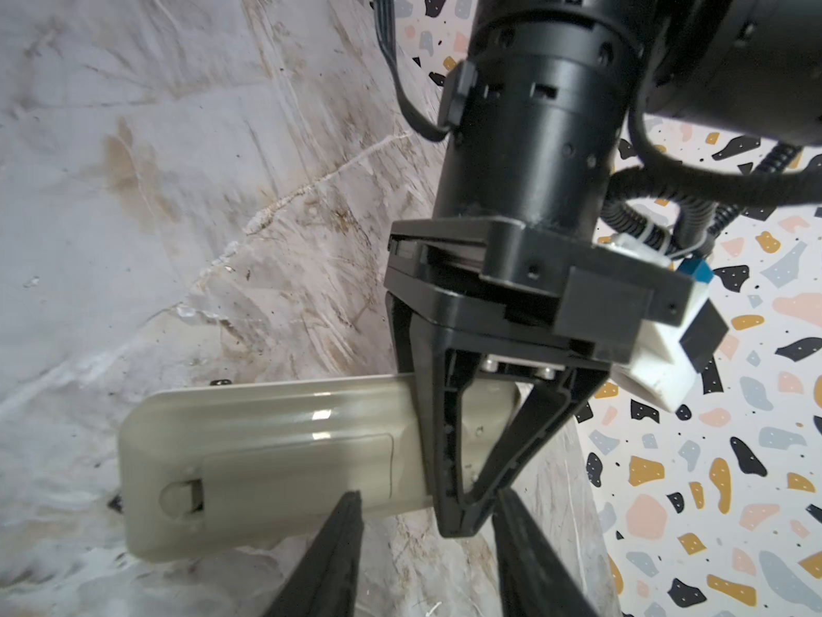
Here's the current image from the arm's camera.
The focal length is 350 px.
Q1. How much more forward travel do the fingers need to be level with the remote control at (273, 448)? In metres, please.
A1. 0.014 metres

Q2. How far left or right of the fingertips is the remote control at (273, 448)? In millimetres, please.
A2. 45 millimetres left

